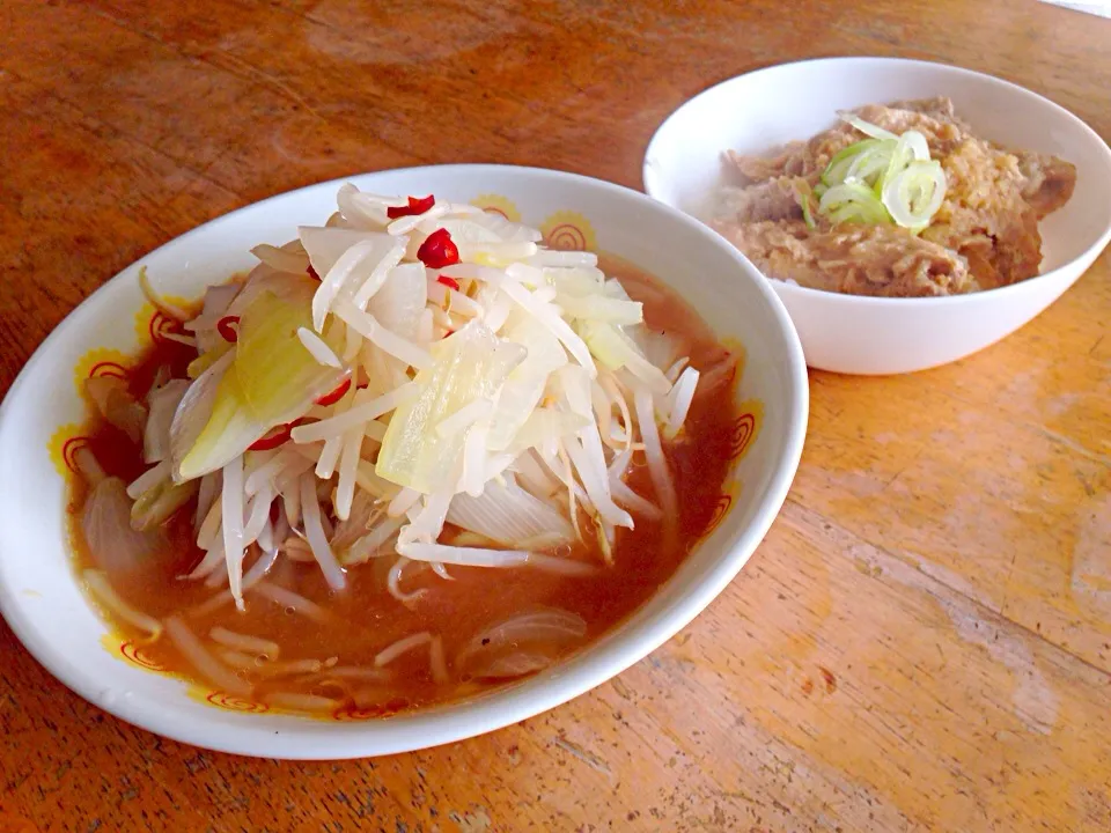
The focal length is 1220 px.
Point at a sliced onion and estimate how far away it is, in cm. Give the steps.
Position in the image: (508, 515)
Edge pixels: (451, 507), (573, 530)
Span in the image = √((573 − 451)² + (530 − 507)²) = 124 px
Real span ≈ 3.6 cm
Distance from the camera = focal length × real span ÷ span in the image = 1220 × 3.6 ÷ 124 = 35.4 cm
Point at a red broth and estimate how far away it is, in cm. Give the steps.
Position in the image: (440, 601)
Edge pixels: (116, 628), (722, 489)
Span in the image = √((722 − 116)² + (628 − 489)²) = 622 px
Real span ≈ 17.6 cm
Distance from the camera = focal length × real span ÷ span in the image = 1220 × 17.6 ÷ 622 = 34.5 cm
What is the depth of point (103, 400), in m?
0.38
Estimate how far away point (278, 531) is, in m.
0.35
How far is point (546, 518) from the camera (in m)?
0.35
